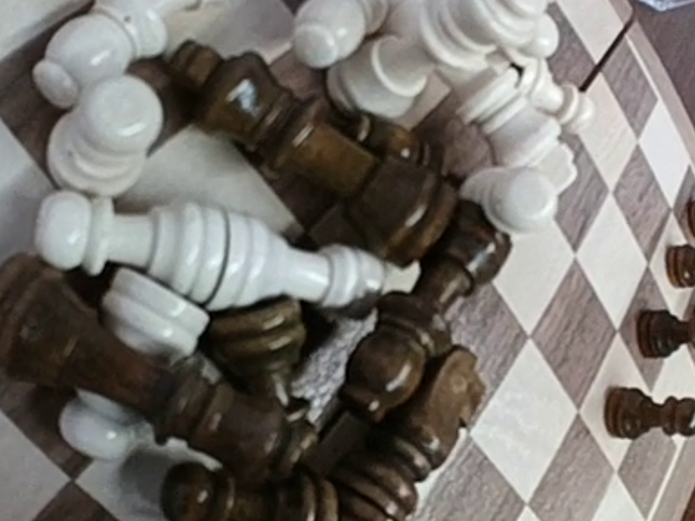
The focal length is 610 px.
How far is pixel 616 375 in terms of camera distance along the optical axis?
16.7cm

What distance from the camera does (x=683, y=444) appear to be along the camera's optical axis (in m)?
0.190

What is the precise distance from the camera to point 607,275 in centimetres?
16.9

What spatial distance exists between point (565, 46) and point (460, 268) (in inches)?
4.26

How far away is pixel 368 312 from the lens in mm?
111

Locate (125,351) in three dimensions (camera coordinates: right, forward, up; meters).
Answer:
(-0.030, 0.079, -0.012)

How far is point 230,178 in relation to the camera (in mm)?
108

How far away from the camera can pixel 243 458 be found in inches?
3.06

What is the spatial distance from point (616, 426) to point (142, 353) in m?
0.136

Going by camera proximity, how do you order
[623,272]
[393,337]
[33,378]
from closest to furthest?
[33,378], [393,337], [623,272]

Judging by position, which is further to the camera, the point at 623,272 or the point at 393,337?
the point at 623,272

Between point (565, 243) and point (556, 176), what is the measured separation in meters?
0.044

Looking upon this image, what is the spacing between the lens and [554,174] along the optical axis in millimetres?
120

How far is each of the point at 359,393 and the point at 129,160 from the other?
5.1 cm

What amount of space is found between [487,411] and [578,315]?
0.043 m

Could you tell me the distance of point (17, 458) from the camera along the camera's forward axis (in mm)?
82

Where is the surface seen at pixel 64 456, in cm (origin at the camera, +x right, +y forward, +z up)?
(-4.5, 8.6, -3.1)

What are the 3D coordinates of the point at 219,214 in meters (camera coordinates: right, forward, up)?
(-0.019, 0.091, 0.007)

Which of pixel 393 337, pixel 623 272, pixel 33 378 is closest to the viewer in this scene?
pixel 33 378

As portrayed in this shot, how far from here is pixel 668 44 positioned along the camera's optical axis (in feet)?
0.912

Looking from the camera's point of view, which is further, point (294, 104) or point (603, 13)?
point (603, 13)

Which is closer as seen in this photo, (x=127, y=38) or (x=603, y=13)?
(x=127, y=38)

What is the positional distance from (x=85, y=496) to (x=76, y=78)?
0.066 m
